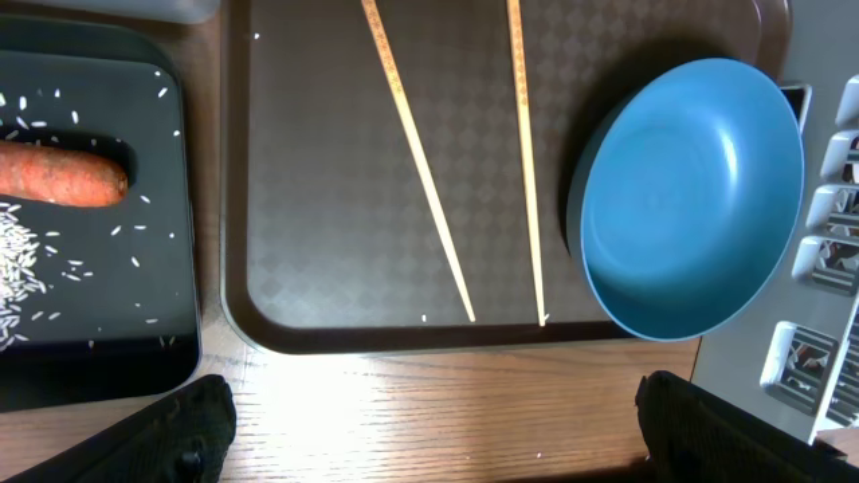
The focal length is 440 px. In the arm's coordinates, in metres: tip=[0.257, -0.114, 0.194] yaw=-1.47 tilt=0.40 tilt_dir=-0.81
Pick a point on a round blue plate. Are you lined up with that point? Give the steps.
Round blue plate: at (690, 208)
Going straight down, the gripper lands at: (332, 231)
Gap right in the picture ≈ 0.291 m
Gap up in the picture ≈ 0.007 m
Picture right, in the arm's axes = (cos(yaw), sin(yaw)) = (cos(-1.47), sin(-1.47)) = (0.101, -0.995)
Picture up, in the arm's axes = (-sin(yaw), cos(yaw)) = (0.995, 0.101)
Move = gap right * picture right + gap up * picture up = 0.291 * (0.101, -0.995) + 0.007 * (0.995, 0.101) = (0.036, -0.289) m
New position = tip + move = (0.257, -0.114) + (0.036, -0.289) = (0.293, -0.403) m
Length of the move = sqrt(0.036^2 + (-0.289)^2) = 0.291 m
Lined up (within 0.02 m)? 0.291 >= 0.02, so no
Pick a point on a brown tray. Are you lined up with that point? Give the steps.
Brown tray: at (336, 273)
Going straight down, the gripper lands at: (332, 231)
Gap right in the picture ≈ 0.001 m
Gap up in the picture ≈ -0.028 m
Picture right, in the arm's axes = (cos(yaw), sin(yaw)) = (cos(-1.47), sin(-1.47)) = (0.101, -0.995)
Picture up, in the arm's axes = (-sin(yaw), cos(yaw)) = (0.995, 0.101)
Move = gap right * picture right + gap up * picture up = 0.001 * (0.101, -0.995) + (-0.028) * (0.995, 0.101) = (-0.028, -0.004) m
New position = tip + move = (0.257, -0.114) + (-0.028, -0.004) = (0.229, -0.118) m
Length of the move = sqrt((-0.028)^2 + (-0.004)^2) = 0.028 m
Lined up (within 0.02 m)? 0.028 >= 0.02, so no
